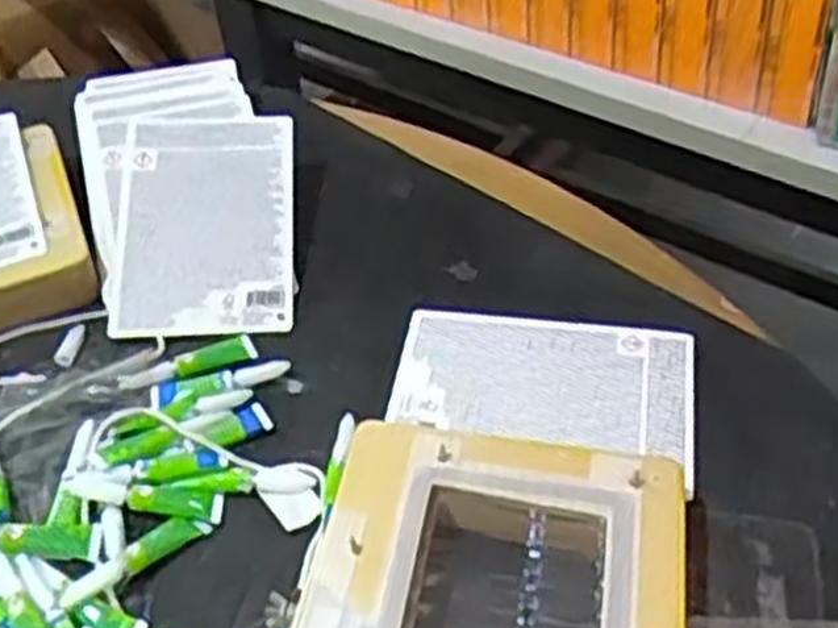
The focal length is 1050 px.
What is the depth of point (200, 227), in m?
0.704
